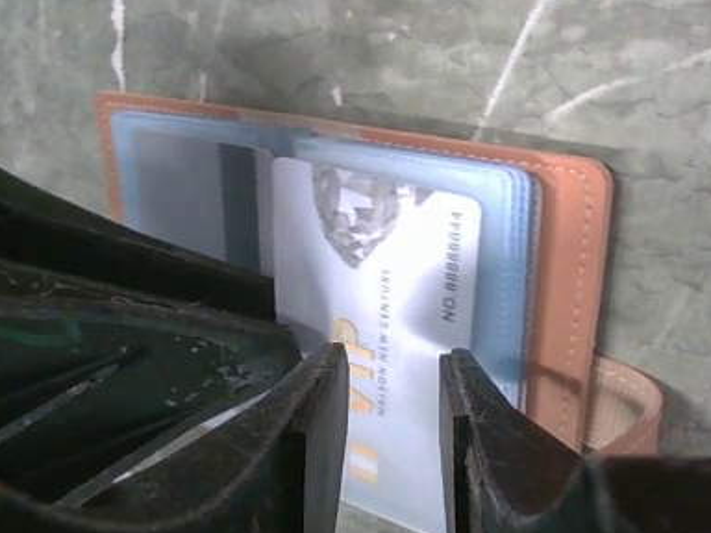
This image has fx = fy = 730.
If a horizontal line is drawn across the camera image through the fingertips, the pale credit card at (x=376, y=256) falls above it.
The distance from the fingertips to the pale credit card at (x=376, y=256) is 0.029m.
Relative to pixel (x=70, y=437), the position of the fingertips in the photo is higher.
